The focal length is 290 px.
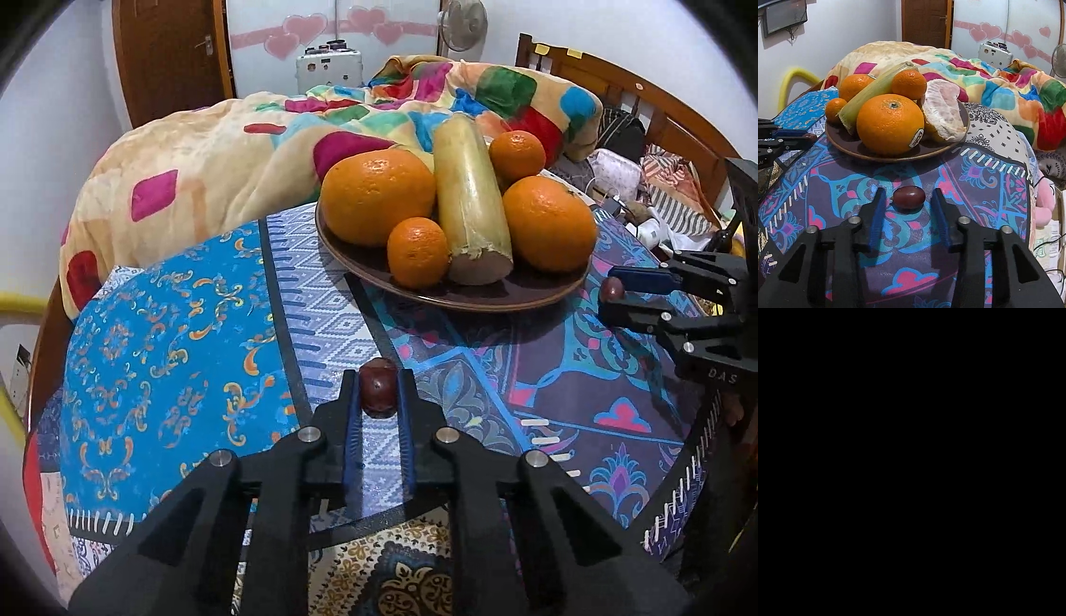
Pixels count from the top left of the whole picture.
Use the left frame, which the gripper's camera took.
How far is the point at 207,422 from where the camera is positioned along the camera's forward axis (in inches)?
4.43

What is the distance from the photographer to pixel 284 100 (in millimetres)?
665

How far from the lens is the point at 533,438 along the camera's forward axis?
0.346 ft

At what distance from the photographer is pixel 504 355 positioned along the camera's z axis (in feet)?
0.435

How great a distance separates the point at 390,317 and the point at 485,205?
7.5cm

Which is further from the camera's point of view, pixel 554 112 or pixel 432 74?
pixel 432 74

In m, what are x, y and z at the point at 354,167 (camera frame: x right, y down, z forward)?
(-0.013, -0.071, 0.138)

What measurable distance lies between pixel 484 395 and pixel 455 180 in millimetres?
108

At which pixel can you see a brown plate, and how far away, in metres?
[474,299], 0.135 metres

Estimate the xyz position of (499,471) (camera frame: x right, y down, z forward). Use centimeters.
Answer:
(3.1, 4.3, 6.3)

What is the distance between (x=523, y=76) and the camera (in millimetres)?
454

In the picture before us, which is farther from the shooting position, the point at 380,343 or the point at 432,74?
the point at 432,74

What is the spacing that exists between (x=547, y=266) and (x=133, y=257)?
50.3cm

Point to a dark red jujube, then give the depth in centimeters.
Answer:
(378, 393), 11.6 centimeters

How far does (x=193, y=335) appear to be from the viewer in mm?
143

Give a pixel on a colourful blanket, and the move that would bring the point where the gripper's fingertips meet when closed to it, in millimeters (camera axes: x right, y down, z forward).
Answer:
(237, 157), offset (-216, -260, 232)

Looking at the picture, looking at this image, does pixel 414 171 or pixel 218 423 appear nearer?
pixel 218 423

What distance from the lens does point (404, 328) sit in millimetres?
145

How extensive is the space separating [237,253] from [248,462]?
0.162 m

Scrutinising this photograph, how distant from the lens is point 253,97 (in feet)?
2.084

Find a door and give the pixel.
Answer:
(171, 52)
